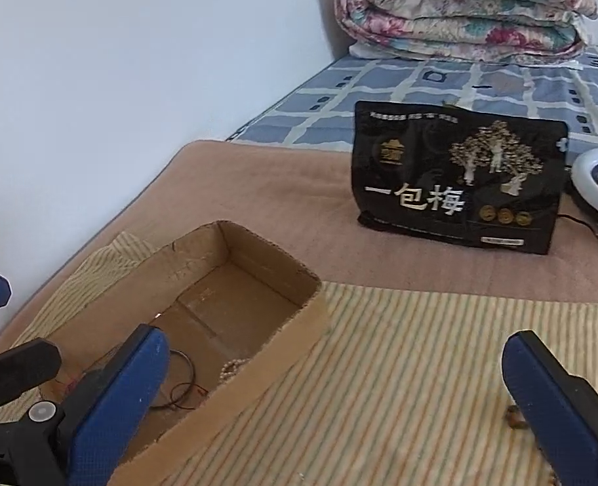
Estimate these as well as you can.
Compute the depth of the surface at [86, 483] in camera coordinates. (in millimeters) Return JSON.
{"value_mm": 65}
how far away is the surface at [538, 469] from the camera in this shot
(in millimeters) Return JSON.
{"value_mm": 225}
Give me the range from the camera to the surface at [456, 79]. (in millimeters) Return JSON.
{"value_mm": 878}
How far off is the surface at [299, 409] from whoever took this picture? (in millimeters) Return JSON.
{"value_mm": 317}
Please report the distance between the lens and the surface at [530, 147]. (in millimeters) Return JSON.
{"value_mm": 346}
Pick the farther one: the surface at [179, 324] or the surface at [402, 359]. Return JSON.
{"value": "surface at [179, 324]"}
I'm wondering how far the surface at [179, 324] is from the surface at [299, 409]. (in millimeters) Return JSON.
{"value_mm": 162}
